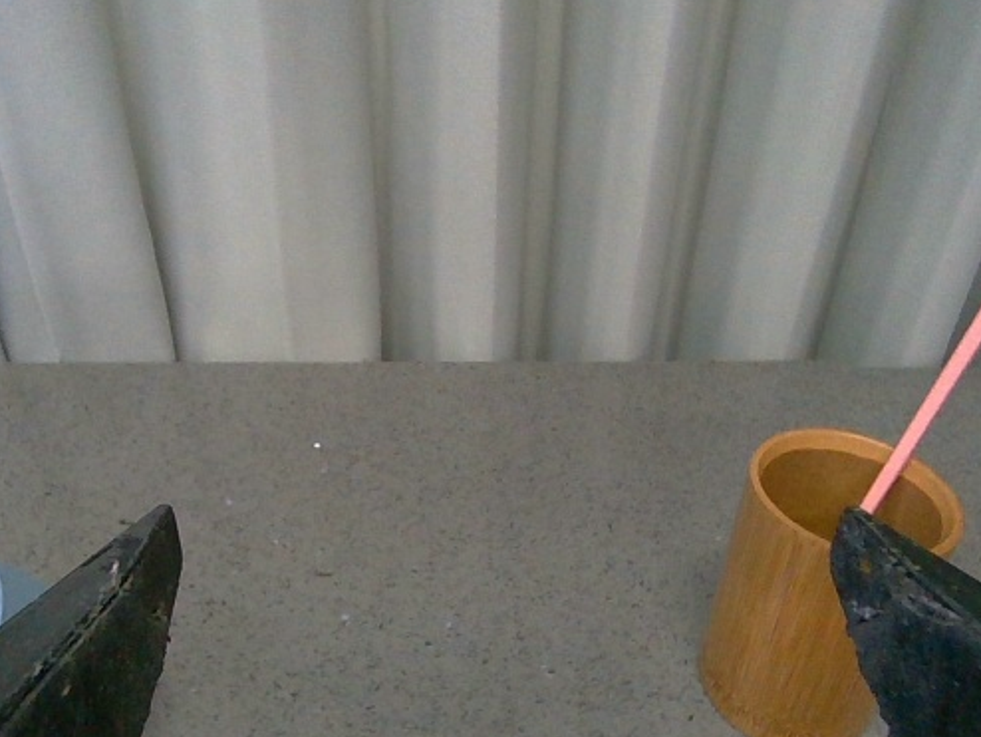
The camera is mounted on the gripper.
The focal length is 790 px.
How far forward along the gripper's pointing direction does the holder near (793, 640) sit relative to the gripper's fingertips, in inches? No need to be exact. Answer in JSON.
Answer: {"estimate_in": 6}
What side-to-side motion aligns the claw with the holder near (793, 640), in inches? No need to be exact. Answer in JSON. Use signs: + is right.
Answer: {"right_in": 6}
Figure out the distance from the fingertips to the chopstick near (946, 384). Answer in inches. No need to be exact. Answer in JSON.
Answer: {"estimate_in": 12}
